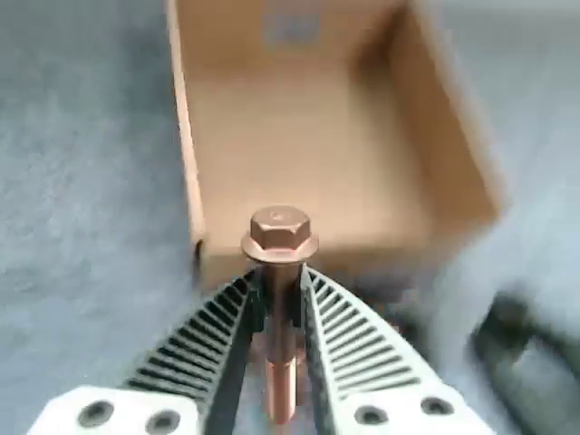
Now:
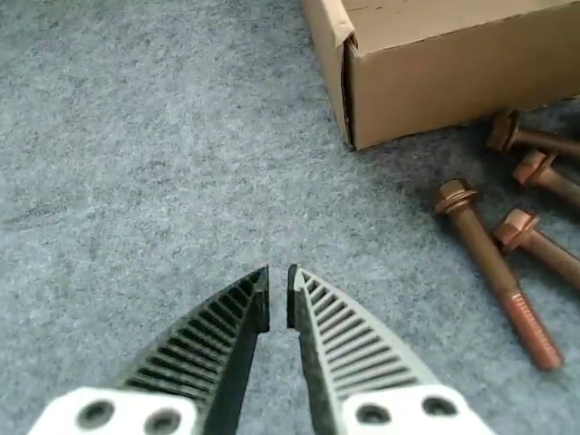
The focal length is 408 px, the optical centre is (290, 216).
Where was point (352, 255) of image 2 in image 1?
hidden
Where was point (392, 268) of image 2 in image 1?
hidden
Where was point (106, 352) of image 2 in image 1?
out of view
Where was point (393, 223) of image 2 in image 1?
hidden
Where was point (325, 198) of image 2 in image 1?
hidden
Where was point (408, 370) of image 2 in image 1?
on the gripper
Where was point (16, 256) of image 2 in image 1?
out of view
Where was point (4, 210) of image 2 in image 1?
out of view
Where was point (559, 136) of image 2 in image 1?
hidden
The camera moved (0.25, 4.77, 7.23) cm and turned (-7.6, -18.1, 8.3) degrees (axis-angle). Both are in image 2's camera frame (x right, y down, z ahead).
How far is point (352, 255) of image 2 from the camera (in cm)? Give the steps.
Match in image 1: hidden, so can't triangulate
Depth ≈ 16.8 cm
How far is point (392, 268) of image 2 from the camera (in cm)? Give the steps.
Match in image 1: hidden, so can't triangulate
Depth ≈ 16.3 cm
